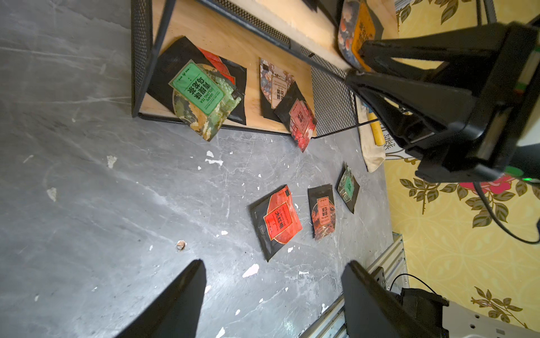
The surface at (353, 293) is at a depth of 8.4 cm.
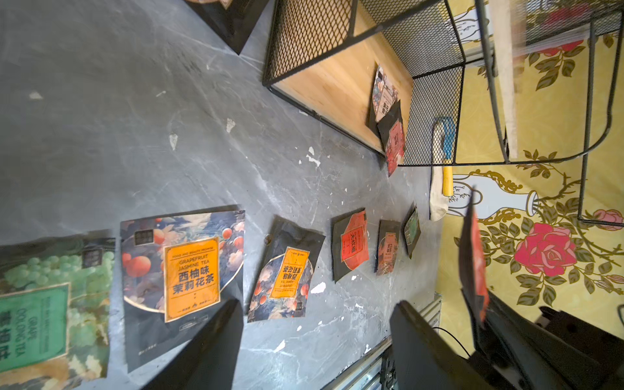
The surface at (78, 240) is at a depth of 12.1 cm.
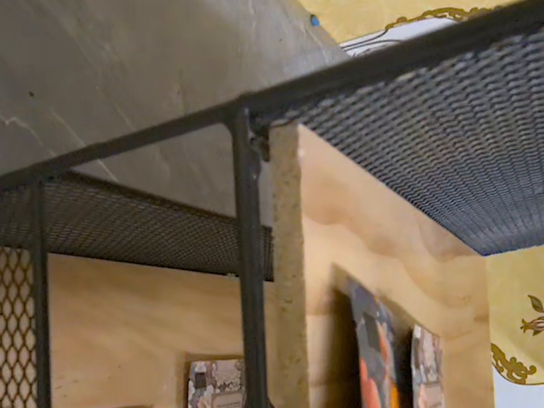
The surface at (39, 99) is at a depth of 26.5 cm.
